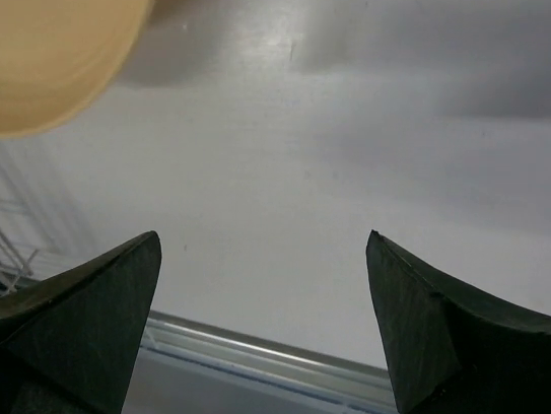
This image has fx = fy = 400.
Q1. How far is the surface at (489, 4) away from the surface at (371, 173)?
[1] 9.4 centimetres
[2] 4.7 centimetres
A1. 1

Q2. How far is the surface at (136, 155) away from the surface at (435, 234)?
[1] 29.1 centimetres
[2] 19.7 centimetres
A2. 2

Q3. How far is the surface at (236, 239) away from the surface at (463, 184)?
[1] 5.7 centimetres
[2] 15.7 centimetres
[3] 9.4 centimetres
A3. 2

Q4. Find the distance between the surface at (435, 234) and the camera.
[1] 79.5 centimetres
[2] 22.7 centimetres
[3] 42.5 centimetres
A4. 2

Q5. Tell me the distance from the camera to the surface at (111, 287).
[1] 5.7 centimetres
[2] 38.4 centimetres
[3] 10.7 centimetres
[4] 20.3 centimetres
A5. 3

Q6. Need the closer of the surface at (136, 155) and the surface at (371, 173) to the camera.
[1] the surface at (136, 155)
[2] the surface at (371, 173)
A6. 2

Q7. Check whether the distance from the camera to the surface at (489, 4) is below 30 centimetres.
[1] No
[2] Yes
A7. 2

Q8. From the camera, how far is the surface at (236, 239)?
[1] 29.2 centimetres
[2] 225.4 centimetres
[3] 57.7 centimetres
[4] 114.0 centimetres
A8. 1

